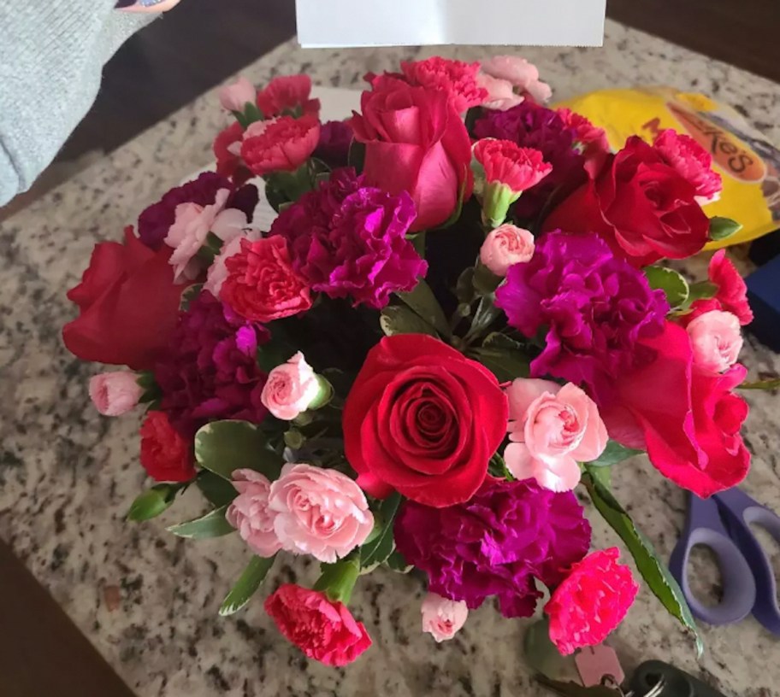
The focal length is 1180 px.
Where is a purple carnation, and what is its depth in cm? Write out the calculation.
Position in the image: (495, 543)
Opposite edges: (399, 550), (589, 536)
Size in the image = √((589 − 399)² + (550 − 536)²) = 191 px
Real size ≈ 7.4 cm
Distance from the camera = focal length × real size / size in the image = 1180 × 7.4 / 191 = 45.7 cm
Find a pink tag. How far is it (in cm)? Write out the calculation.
Position in the image: (599, 664)
Opposite edges: (575, 660), (622, 669)
Size in the image = √((622 − 575)² + (669 − 660)²) = 48 px
Real size ≈ 2.3 cm
Distance from the camera = focal length × real size / size in the image = 1180 × 2.3 / 48 = 56.5 cm
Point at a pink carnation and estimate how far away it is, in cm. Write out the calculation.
Position in the image: (590, 601)
Opposite edges: (558, 649), (619, 552)
Size in the image = √((619 − 558)² + (649 − 552)²) = 115 px
Real size ≈ 4.5 cm
Distance from the camera = focal length × real size / size in the image = 1180 × 4.5 / 115 = 46.2 cm
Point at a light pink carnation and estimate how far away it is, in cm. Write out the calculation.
Position in the image: (552, 432)
Opposite edges: (540, 380), (564, 490)
Size in the image = √((564 − 540)² + (490 − 380)²) = 113 px
Real size ≈ 4.1 cm
Distance from the camera = focal length × real size / size in the image = 1180 × 4.1 / 113 = 42.8 cm
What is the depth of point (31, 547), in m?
0.634
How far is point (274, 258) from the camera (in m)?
0.454
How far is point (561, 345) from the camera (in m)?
0.438
